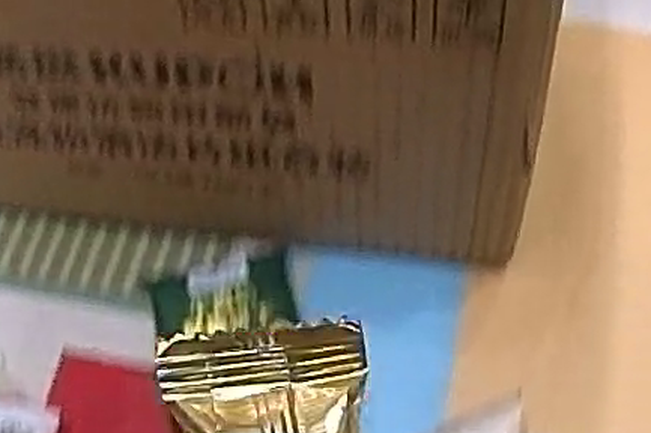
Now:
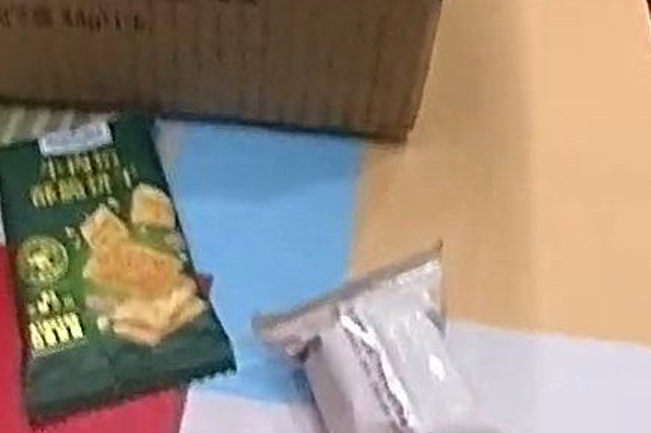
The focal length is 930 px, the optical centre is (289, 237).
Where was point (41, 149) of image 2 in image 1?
[189, 286]
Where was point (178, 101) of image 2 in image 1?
[306, 234]
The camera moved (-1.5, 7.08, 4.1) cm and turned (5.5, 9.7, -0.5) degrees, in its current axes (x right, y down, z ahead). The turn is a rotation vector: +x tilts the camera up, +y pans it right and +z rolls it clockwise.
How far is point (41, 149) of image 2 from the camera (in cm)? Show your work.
In image 1: (189, 286)
Lens distortion: too large to triangulate
Depth by eye ~ 25.7 cm
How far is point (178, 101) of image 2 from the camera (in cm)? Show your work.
In image 1: (306, 234)
Lens distortion: small
Corrected for the turn = (306, 234) rotated by (-5.5, -9.7, 0.5) degrees = (147, 324)
Parallax in y = 324 - 101 = 223 px
Pixels from centre = 324 - 237 = 87 px
Depth = (focal length * move down - pixels from centre * move ahead) / parallax = (930 * 7.08 - 87 * 4.1) / 223 = (6584.4 - 356.7) / 223 = 6227.7 / 223 = 27.9 cm
